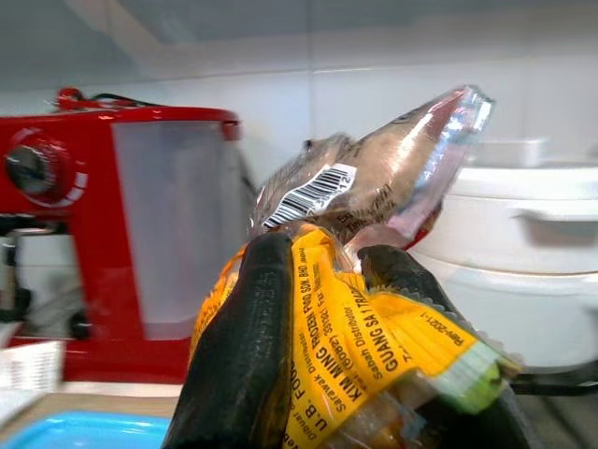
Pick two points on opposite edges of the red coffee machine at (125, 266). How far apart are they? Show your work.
Actual size: about 31.0 cm
Edge pixels: (125, 98), (125, 381)
Apparent size = 381 - 98 = 283 px
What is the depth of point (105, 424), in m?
0.252
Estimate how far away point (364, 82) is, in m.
0.510
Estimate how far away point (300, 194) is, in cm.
11.8
